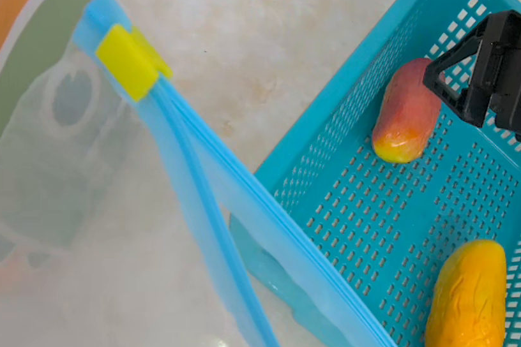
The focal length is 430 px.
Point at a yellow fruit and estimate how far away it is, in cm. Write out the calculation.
Location: (471, 286)
Edge pixels: (430, 312), (504, 314)
Apparent size = √((504 - 430)² + (314 - 312)²) = 74 px
Physical size ≈ 5.8 cm
Distance = focal length · physical size / apparent size = 430 · 5.8 / 74 = 33.7 cm
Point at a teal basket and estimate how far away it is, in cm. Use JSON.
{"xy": [386, 217], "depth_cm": 39.5}
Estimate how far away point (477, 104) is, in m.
0.281
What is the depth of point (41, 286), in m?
0.284
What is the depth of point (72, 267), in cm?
29.4
